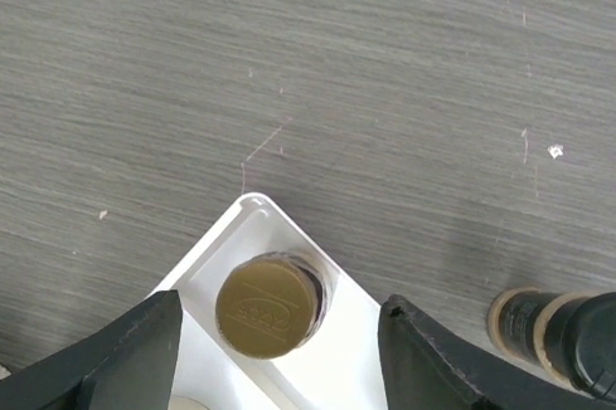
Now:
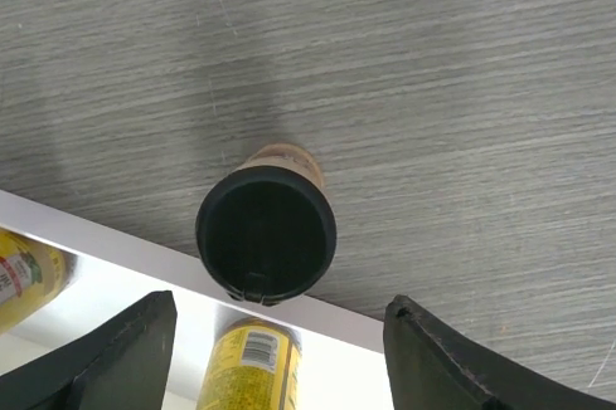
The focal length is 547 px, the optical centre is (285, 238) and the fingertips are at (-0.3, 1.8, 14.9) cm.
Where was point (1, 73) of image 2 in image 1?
[344, 146]
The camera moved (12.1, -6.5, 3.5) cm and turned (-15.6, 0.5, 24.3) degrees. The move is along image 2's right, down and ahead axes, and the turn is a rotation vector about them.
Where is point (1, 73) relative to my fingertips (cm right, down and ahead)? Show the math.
Match in image 1: (344, 146)
Lens distortion: small
With the camera's turn undone = (344, 146) rotated by (15.6, -0.5, -24.3) degrees = (264, -31)
Parallax in x = 264 - 1 = 263 px
Pixels from centre = 264 - 285 = -21 px
Depth = (focal length * move right - pixels from centre * move ahead) / parallax = (547 * 12.1 - (-21) * 3.5) / 263 = (6618.7 - (-73.5)) / 263 = 6692.2 / 263 = 25.4 cm
Right of the camera = (x - centre x) * depth / focal length = (1 - 285) * 25.4 / 547 = -13.2 cm
Down from the camera = (y - centre y) * depth / focal length = (73 - 238) * 25.4 / 547 = -7.7 cm
From the fingertips = (right, down, depth) - fingertips = (-13.2, -7.7, 25.4) - (-0.3, 1.8, 14.9) = (-12.9, -9.5, 10.5) cm
If I closed now, would that point be between the fingertips? no
